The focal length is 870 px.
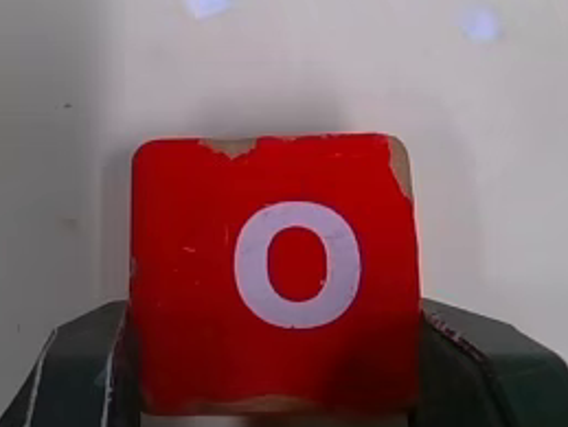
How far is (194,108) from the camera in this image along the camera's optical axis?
0.116 meters

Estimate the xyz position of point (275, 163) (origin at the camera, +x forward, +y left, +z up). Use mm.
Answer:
(102, 1, 6)

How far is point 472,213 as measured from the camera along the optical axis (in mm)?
116

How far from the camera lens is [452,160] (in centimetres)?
11.9

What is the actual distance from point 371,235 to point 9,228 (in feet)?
0.146

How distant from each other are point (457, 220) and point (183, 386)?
4.2 centimetres

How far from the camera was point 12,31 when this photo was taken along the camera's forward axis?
0.117 m

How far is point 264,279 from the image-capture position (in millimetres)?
98

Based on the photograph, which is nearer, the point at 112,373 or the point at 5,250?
the point at 112,373

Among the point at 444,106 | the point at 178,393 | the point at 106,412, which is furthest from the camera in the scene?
the point at 444,106

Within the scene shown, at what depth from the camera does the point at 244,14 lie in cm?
12.3

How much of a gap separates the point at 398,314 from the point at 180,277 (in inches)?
0.95

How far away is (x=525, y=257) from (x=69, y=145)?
0.196 feet

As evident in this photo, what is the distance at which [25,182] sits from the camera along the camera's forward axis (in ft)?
0.358

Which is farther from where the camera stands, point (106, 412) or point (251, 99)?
point (251, 99)

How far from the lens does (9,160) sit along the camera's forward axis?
11.0cm

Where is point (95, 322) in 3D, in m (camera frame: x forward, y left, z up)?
(0.091, 0.020, -0.012)

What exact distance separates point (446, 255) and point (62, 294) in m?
0.048

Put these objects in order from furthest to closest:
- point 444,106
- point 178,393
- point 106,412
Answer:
point 444,106 → point 178,393 → point 106,412

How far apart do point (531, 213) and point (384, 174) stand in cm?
2.6

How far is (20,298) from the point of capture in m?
0.103

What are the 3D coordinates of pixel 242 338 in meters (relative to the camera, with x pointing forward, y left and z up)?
(0.097, 0.005, -0.014)

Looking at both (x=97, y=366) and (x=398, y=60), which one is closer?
(x=97, y=366)
